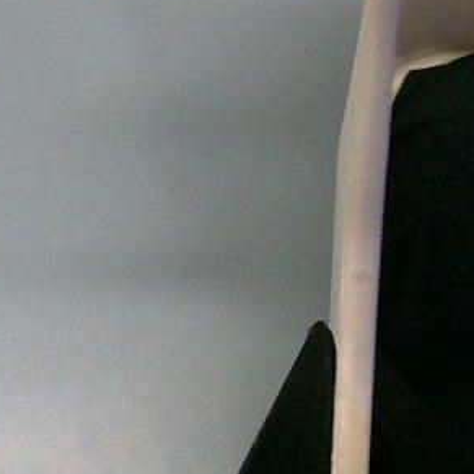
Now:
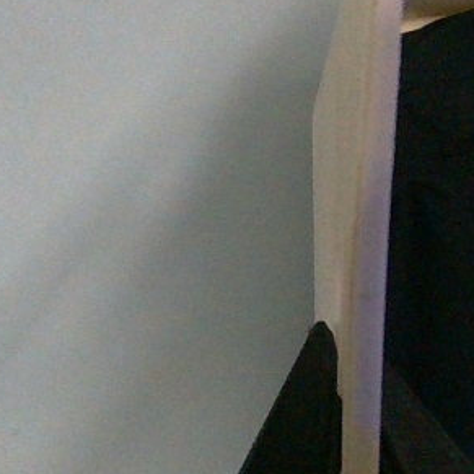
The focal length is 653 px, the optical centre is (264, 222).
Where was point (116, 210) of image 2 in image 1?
[148, 236]
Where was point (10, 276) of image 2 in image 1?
[42, 296]
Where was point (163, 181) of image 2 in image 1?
[195, 208]
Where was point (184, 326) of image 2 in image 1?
[212, 353]
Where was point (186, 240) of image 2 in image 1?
[216, 268]
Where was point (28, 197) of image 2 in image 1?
[62, 220]
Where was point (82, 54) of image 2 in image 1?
[119, 80]
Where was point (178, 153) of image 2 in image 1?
[211, 181]
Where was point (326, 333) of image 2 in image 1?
on the gripper
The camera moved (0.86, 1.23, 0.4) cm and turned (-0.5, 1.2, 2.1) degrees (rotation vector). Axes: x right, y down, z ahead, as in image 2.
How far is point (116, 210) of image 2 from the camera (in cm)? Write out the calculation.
Same point in image 1: (148, 236)
Lens distortion: small
Corrected for the turn = (148, 236) rotated by (0.5, -1.2, -2.1) degrees = (134, 235)
Disparity in y = 235 - 210 = 25 px
Pixels from centre = 235 - 222 = 13 px
Depth = (focal length * move down - pixels from centre * move ahead) / disparity = (653 * 1.23 - 13 * 0.4) / 25 = (803.19 - 5.2) / 25 = 797.99 / 25 = 31.9 cm
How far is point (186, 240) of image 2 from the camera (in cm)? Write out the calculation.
Same point in image 1: (216, 268)
Lens distortion: small
Corrected for the turn = (216, 268) rotated by (0.5, -1.2, -2.1) degrees = (204, 264)
Disparity in y = 264 - 240 = 24 px
Pixels from centre = 264 - 222 = 42 px
Depth = (focal length * move down - pixels from centre * move ahead) / disparity = (653 * 1.23 - 42 * 0.4) / 24 = (803.19 - 16.8) / 24 = 786.39 / 24 = 32.8 cm
